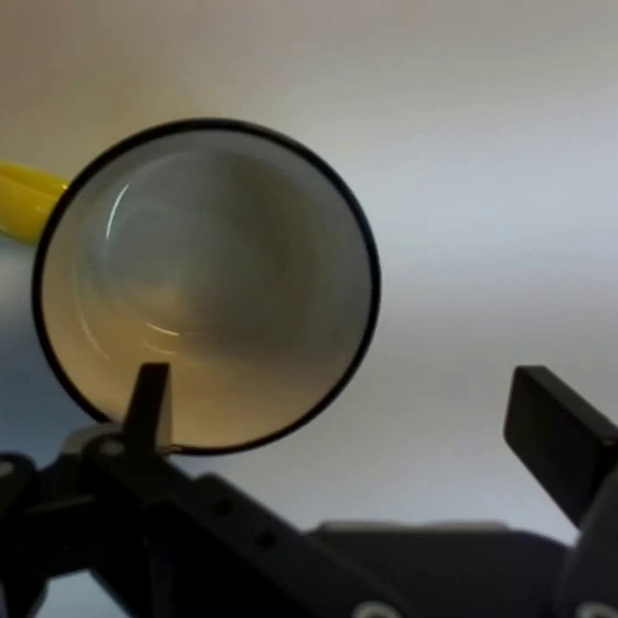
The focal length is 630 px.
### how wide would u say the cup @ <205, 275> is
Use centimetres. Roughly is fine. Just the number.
10

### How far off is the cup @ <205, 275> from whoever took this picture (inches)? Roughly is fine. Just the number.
10

